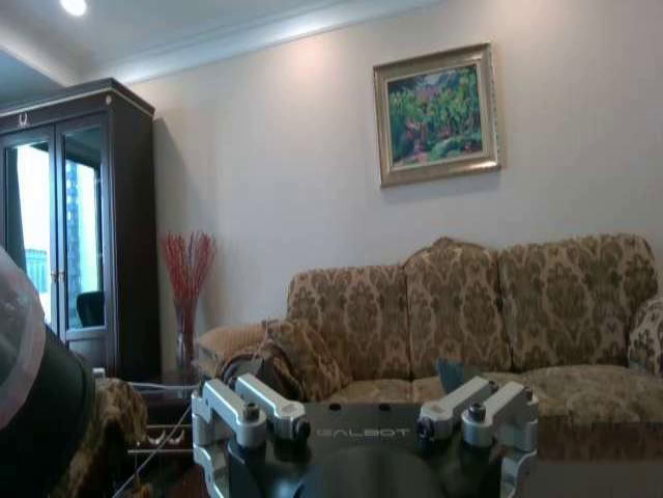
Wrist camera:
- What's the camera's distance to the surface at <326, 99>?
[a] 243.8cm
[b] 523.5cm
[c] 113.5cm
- [a] 243.8cm
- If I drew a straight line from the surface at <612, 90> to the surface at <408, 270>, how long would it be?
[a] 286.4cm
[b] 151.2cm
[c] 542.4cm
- [b] 151.2cm
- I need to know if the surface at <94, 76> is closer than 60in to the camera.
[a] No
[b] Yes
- [a] No
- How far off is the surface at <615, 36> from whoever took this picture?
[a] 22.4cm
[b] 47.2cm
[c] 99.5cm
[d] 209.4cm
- [d] 209.4cm
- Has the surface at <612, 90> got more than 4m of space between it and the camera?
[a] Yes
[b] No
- [b] No
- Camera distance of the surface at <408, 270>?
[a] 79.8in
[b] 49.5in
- [a] 79.8in
